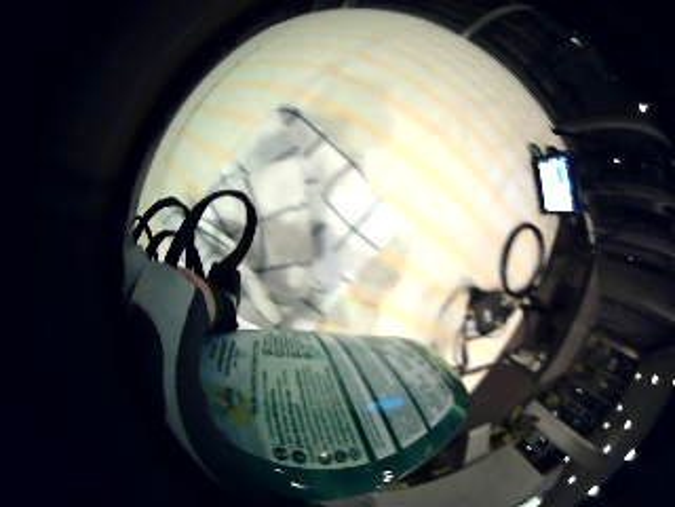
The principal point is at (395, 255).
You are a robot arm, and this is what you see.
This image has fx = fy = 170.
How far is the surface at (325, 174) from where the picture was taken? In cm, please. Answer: 16.8 centimeters or so.
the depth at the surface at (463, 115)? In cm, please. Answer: The surface at (463, 115) sits about 20.3 centimeters away.
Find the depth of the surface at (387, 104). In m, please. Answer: It's about 0.172 meters away.
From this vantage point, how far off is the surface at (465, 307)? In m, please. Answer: About 0.263 meters.
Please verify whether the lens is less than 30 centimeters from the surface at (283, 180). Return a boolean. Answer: true
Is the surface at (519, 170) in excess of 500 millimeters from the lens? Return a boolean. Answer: false
